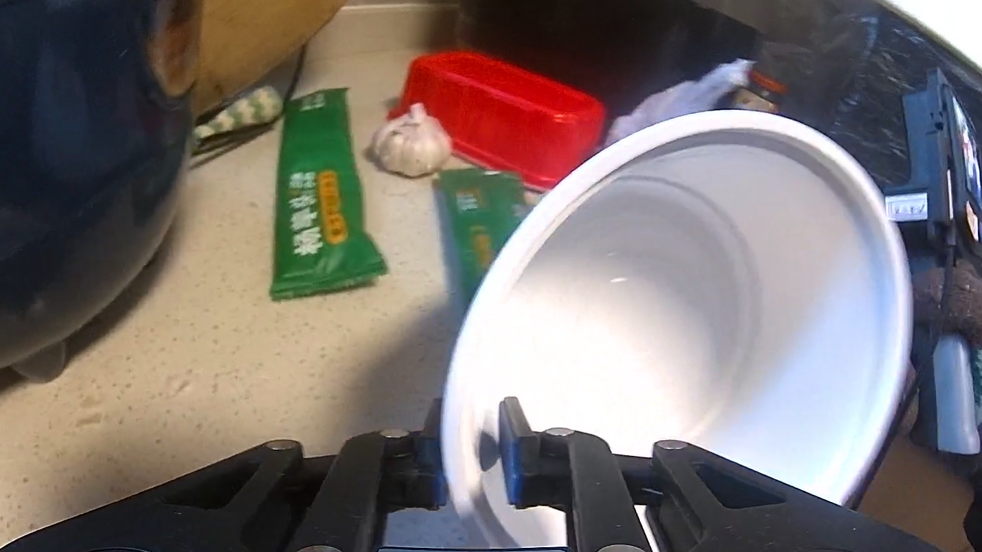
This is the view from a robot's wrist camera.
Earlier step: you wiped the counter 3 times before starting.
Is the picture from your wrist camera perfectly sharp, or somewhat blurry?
Somewhat blurry
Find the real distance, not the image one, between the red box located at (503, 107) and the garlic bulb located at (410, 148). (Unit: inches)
3.1 inches
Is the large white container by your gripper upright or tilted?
Tilted
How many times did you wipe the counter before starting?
3 times
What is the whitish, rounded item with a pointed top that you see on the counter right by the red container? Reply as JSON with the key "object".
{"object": "garlic bulb"}
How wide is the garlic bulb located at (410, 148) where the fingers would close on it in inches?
2.0 inches
